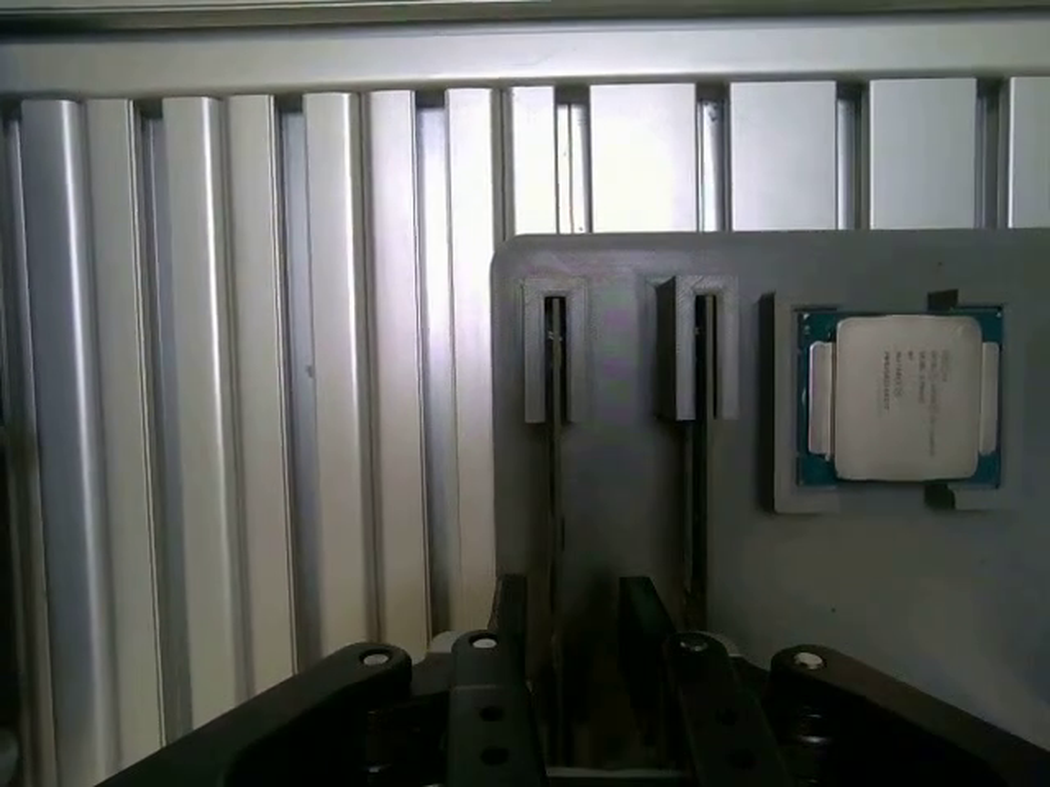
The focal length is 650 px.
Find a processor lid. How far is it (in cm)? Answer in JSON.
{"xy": [908, 395], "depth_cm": 16.3}
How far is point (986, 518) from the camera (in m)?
0.178
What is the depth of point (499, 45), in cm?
18.5
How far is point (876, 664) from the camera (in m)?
0.180
